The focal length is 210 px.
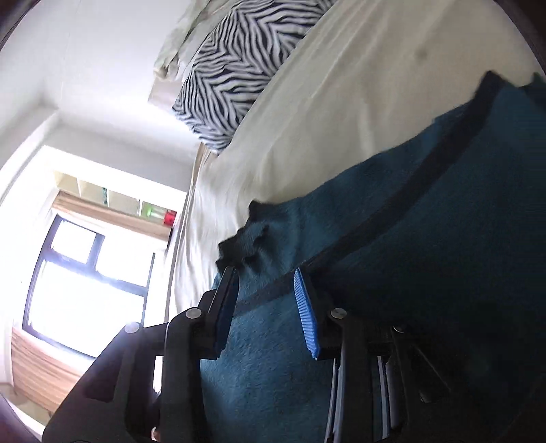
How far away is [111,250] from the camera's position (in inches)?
89.07

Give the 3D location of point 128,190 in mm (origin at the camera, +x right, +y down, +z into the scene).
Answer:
(-1655, -357, 2103)

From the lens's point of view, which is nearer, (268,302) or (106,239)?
(268,302)

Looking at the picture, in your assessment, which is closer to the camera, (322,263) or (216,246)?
(322,263)

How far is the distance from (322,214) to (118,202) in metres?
2.939

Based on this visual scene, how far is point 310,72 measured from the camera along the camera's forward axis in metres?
0.250

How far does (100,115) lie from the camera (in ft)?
5.437

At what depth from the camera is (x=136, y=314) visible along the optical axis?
2.086 m

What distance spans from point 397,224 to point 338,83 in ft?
0.570

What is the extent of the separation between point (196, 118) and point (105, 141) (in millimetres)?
2251

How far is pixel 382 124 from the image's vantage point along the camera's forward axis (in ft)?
0.410

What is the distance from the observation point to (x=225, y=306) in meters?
0.085

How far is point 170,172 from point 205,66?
193.5 cm

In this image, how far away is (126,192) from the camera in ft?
6.985

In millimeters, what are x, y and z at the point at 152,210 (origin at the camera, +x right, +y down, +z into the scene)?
(-1491, -134, 2451)

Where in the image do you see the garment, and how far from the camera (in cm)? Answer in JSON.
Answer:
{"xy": [410, 222], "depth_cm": 8.8}

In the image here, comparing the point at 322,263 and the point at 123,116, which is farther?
the point at 123,116

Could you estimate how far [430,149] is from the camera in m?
0.081
